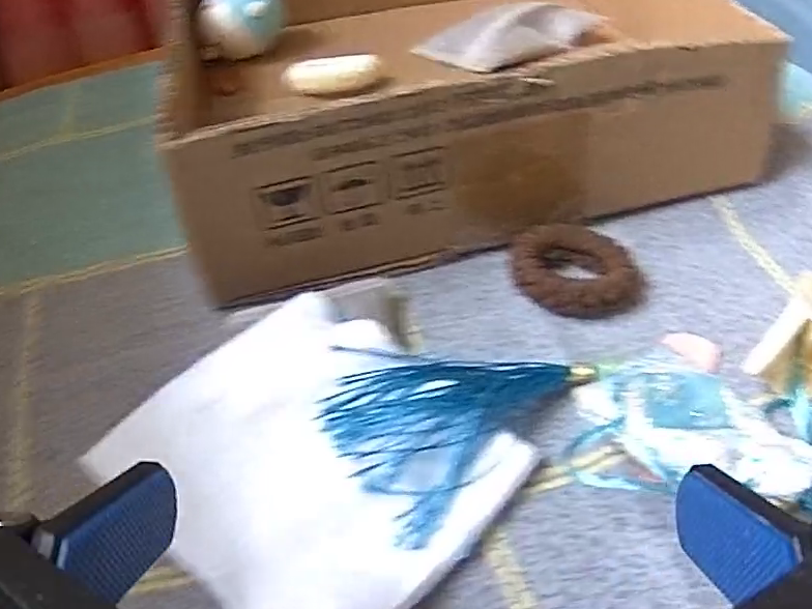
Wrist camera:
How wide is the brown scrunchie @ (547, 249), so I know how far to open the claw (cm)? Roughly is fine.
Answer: Around 5 centimetres.
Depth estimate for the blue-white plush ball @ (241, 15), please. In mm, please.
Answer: Around 402 millimetres.
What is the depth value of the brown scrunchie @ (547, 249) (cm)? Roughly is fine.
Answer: Around 30 centimetres.
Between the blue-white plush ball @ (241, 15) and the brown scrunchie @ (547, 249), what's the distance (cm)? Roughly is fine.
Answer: Around 23 centimetres.
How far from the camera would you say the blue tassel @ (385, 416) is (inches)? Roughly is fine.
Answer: Around 9 inches.
